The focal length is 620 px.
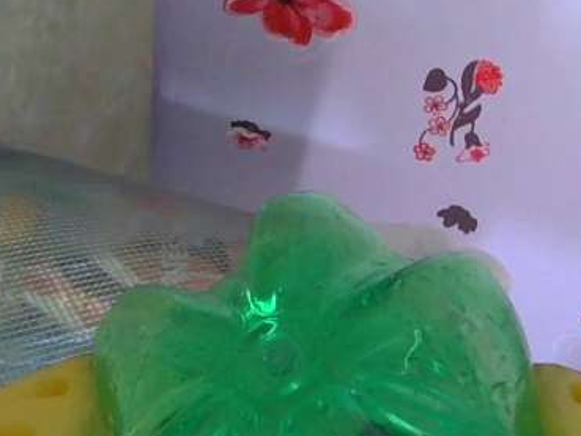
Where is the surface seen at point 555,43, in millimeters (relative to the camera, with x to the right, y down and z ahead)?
(214, -141, 482)

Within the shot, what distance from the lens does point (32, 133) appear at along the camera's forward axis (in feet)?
1.389

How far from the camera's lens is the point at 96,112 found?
503mm

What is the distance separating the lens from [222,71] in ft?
1.934

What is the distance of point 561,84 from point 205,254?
357 mm

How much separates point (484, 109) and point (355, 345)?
49.7 cm

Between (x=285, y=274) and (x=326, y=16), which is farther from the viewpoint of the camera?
(x=326, y=16)

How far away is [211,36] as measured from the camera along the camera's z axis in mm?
566

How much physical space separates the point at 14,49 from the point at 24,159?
0.067 metres

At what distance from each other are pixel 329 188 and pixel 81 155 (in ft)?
0.846

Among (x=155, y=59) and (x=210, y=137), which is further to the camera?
(x=210, y=137)

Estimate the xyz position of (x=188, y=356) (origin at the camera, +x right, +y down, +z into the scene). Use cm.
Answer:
(-1.4, 1.9, 8.6)

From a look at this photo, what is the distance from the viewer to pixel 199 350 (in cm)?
8.6

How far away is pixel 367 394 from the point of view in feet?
0.256

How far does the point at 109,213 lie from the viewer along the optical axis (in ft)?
1.111

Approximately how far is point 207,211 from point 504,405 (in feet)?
0.917

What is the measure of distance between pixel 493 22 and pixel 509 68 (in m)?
0.044

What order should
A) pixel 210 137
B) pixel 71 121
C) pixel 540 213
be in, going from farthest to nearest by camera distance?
pixel 210 137 → pixel 540 213 → pixel 71 121

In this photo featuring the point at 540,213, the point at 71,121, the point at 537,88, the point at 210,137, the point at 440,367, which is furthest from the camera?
the point at 210,137

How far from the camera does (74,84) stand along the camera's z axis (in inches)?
17.85

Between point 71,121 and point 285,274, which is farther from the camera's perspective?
point 71,121

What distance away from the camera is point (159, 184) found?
717 millimetres

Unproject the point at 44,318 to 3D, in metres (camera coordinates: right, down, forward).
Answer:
(-0.119, 0.048, 0.307)
